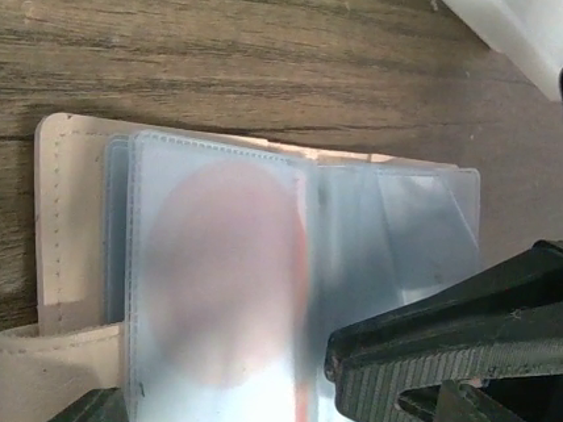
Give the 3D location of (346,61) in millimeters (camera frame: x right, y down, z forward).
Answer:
(21, -49, 171)

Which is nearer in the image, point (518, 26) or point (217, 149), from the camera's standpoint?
point (217, 149)

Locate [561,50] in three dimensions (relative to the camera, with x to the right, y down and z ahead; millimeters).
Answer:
(109, -62, 202)

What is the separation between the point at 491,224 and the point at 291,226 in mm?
140

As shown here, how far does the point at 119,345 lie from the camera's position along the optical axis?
103 mm

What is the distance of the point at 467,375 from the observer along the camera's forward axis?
12.2 cm

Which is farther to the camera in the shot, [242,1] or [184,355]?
[242,1]

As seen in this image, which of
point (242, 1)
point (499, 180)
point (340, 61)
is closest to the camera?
point (242, 1)

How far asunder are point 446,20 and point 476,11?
0.048m

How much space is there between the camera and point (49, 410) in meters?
0.094

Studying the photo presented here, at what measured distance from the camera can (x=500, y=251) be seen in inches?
9.67

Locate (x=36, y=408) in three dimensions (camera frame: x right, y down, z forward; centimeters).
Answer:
(-4.6, 3.7, 9.3)

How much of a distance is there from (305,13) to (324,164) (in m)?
0.047

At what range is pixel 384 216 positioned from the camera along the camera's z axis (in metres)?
0.169

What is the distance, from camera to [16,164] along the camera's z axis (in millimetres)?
101

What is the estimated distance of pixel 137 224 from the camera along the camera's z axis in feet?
0.345

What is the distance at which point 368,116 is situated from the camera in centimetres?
17.9

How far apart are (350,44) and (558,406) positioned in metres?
0.125

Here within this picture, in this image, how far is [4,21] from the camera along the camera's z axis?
0.330 ft

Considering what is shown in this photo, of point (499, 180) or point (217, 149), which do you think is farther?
point (499, 180)

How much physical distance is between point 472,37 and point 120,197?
187 mm

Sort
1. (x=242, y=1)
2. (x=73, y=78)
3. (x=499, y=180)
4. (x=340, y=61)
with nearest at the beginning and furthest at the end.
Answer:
(x=73, y=78) → (x=242, y=1) → (x=340, y=61) → (x=499, y=180)

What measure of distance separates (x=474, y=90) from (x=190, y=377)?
18.4 centimetres
